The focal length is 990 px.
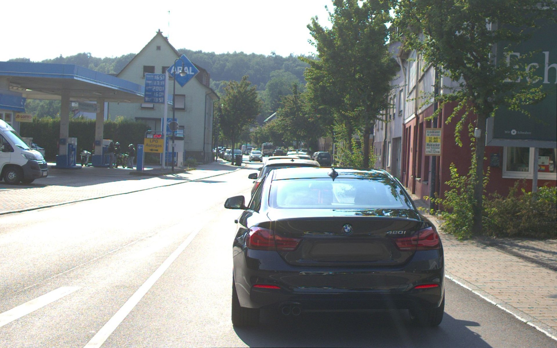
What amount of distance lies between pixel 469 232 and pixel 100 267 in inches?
324

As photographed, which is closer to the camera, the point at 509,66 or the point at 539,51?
the point at 509,66

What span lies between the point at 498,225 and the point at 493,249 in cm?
218

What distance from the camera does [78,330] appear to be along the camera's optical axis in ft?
27.9

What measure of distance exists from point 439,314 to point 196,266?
632 cm

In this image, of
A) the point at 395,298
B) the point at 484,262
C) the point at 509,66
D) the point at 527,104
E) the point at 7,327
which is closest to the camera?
the point at 395,298

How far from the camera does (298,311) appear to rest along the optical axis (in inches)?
289

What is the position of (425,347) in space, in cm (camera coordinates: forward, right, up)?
(784, 117, -139)

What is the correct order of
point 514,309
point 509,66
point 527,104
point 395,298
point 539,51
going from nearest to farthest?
point 395,298 < point 514,309 < point 509,66 < point 527,104 < point 539,51

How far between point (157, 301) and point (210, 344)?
7.66 ft

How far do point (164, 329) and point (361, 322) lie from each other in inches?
68.0

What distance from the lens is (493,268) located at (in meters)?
13.4

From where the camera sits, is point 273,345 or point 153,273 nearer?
point 273,345

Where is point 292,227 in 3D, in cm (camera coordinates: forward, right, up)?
(750, 12, -43)

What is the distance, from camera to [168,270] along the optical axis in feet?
42.2

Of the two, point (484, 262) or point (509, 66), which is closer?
point (484, 262)

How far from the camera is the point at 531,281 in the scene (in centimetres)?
1201

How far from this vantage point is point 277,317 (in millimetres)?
7471

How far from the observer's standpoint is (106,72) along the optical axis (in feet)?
169

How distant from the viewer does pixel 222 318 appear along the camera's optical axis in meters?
9.14

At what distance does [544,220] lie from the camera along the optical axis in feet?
58.8

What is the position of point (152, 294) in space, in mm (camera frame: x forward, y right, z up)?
(10657, -1332, -1321)

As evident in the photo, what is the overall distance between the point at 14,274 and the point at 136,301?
285cm
